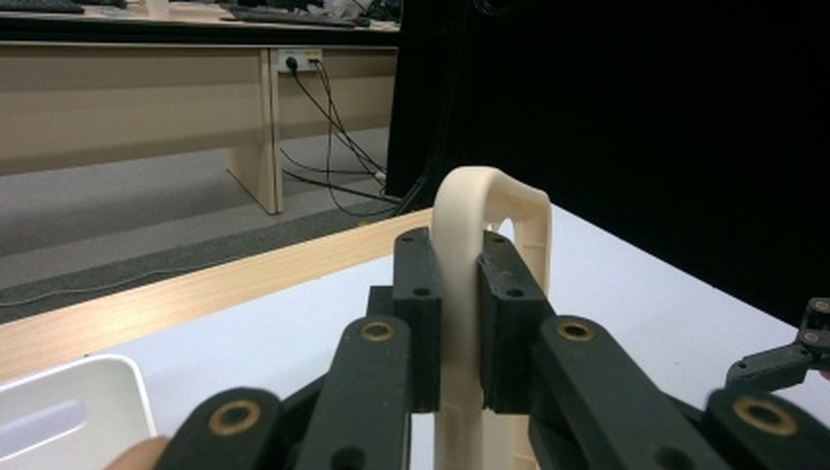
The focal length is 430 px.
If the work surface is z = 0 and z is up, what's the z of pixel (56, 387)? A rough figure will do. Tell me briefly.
Relative to the work surface, the height of pixel (56, 387) is 4 in.
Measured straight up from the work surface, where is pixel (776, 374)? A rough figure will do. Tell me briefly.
Measured up from the work surface, pixel (776, 374) is at 5 in.
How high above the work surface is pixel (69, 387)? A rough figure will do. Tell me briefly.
Pixel (69, 387) is 3 in above the work surface.
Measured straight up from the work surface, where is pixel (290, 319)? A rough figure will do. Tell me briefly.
Pixel (290, 319) is 0 in above the work surface.
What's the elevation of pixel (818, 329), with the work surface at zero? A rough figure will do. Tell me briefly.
Pixel (818, 329) is 6 in above the work surface.
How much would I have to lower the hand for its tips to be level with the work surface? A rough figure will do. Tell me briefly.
The tool tip's height over the work surface is 9 in.
